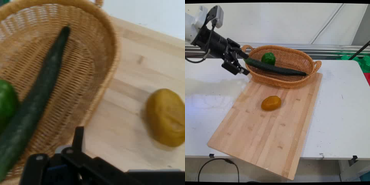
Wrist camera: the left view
The spot at pixel (51, 123) appears at a camera distance of 0.406m.
From the lens, the spot at pixel (5, 84) is about 0.366m away.
Seen from the camera, of the spot at pixel (176, 121) and the spot at pixel (136, 109) the further one is the spot at pixel (136, 109).
Between the spot at pixel (125, 45) and the spot at pixel (117, 58), the one lying at greater depth is the spot at pixel (125, 45).
